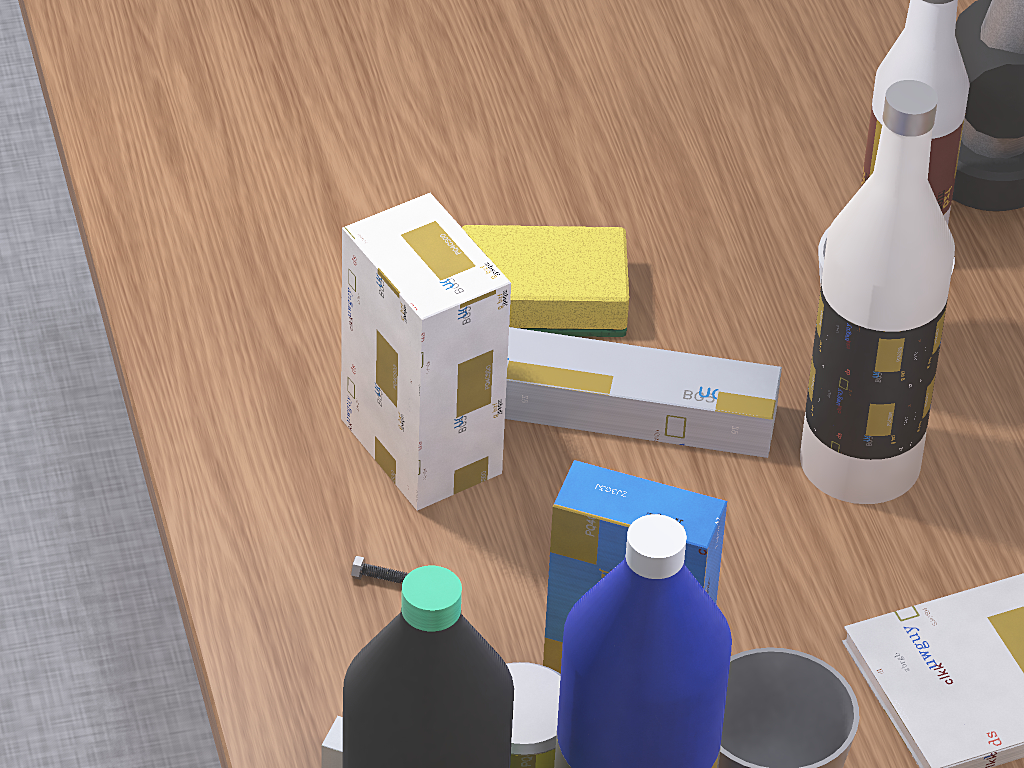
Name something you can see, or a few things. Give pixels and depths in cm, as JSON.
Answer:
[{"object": "bottle", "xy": [880, 317], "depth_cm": 233.3}, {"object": "bolt", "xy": [375, 571], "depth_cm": 238.2}]

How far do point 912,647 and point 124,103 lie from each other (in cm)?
69.9

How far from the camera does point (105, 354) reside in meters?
3.707

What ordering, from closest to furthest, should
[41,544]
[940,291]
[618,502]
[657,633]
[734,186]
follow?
1. [657,633]
2. [618,502]
3. [940,291]
4. [734,186]
5. [41,544]

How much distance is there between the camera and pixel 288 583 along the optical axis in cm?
238.4

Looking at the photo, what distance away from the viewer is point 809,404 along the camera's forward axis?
2428mm

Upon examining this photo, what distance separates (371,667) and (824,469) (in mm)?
521

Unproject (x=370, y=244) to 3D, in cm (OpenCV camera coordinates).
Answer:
(-8.4, -8.3, 235.5)

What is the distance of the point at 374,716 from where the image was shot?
6.553 feet

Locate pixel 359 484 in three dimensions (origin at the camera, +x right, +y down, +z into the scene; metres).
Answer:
(-0.094, 0.062, 2.444)

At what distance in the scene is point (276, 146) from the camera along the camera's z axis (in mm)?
2661

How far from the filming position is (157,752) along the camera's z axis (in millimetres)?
3371

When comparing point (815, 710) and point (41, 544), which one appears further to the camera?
point (41, 544)

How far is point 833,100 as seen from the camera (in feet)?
8.906

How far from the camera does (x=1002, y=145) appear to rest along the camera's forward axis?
8.589ft

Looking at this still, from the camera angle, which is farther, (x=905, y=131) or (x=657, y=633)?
(x=905, y=131)

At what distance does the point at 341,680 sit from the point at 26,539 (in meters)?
1.253

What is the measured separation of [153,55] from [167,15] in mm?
44
